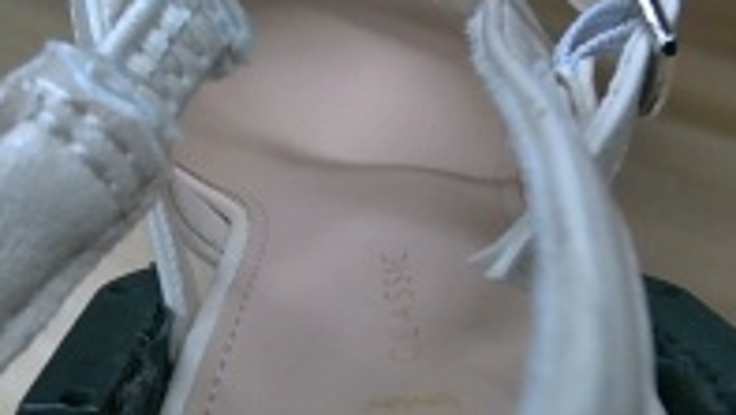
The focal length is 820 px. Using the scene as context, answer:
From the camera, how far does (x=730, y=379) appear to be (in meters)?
0.081

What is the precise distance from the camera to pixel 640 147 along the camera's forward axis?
0.228 m

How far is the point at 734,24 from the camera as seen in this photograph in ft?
0.839

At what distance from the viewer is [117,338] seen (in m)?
0.084

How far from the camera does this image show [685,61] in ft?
0.789

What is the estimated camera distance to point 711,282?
19.5 cm

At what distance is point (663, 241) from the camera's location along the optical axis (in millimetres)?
205

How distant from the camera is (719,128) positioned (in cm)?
23.0

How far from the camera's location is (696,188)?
0.710 feet
